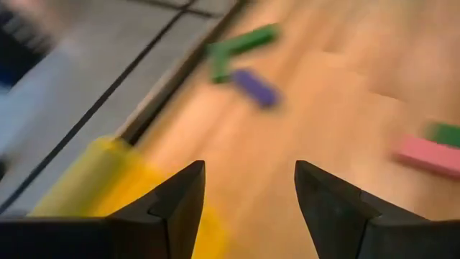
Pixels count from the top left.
Q1. If a scanner moves across this frame left to right, which of the purple block near x=257, y=88 or the pink block near x=420, y=152 gets scanned earlier?
A1. The purple block

Q2. In the camera image, which way should you not move to go from the green block near x=444, y=132 toward the purple block near x=257, y=88, right or left?
A2. Right

Q3. If this photo were printed mirror-reversed across a two-page spread, which page would the green block near x=444, y=132 be on, right or left?
A3. Left

